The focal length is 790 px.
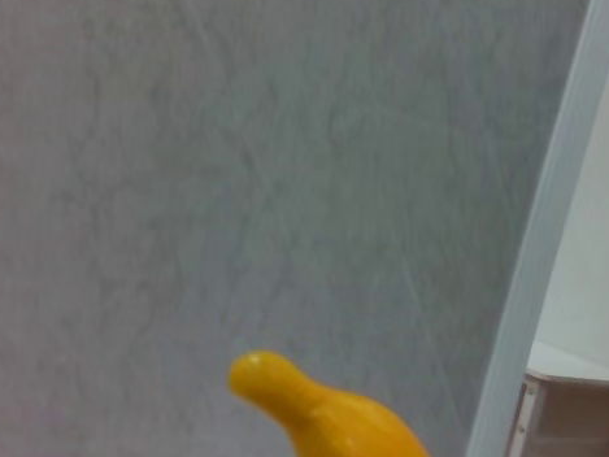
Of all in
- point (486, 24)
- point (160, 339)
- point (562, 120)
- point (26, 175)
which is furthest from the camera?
point (562, 120)

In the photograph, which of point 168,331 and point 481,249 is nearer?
point 168,331

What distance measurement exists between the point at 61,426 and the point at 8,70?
0.254m

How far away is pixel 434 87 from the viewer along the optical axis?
715 mm

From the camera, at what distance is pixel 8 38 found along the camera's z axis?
49.6cm

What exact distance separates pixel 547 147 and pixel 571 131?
49 millimetres

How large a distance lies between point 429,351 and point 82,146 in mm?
410

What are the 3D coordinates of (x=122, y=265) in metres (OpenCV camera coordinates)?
(-0.132, 0.027, 0.576)

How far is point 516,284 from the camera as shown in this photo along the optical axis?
2.802 feet

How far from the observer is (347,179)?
67.9cm

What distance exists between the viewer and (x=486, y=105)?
0.761 meters

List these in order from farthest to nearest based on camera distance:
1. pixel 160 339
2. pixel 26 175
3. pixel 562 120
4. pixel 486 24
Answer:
pixel 562 120, pixel 486 24, pixel 160 339, pixel 26 175

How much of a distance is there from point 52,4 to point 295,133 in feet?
0.696

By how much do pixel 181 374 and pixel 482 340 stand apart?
0.353 m

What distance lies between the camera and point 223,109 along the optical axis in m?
0.595

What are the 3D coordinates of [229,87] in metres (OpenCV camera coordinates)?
(-0.057, -0.106, 0.593)

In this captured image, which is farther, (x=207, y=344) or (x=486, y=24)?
(x=486, y=24)

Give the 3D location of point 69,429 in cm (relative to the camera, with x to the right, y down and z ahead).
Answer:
(-17.0, 14.5, 58.1)

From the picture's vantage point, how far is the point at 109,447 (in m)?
0.604

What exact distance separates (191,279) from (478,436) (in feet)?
1.352

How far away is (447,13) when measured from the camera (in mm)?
707

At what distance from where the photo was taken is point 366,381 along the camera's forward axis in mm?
741

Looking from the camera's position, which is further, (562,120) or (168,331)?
(562,120)
